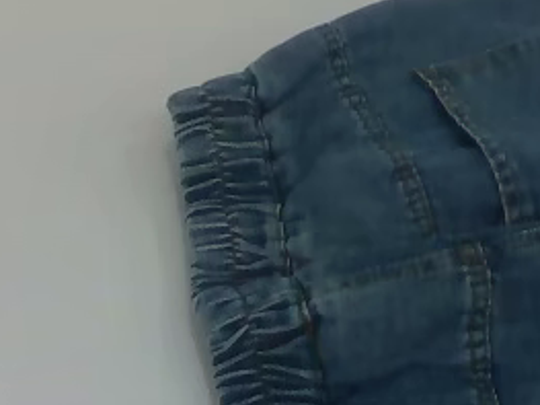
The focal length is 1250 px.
- Quick one: depth of the point at [395, 247]? Measure in inches. Just the number.
= 20.3
- For the point at [233, 393] and the point at [382, 124], which is farther from the camera?
= point at [382, 124]
- Is the point at [60, 307] or the point at [21, 1] the nearer one?
= point at [60, 307]
- Estimate depth: the point at [335, 393]. Measure in inches. Just the number.
= 18.8
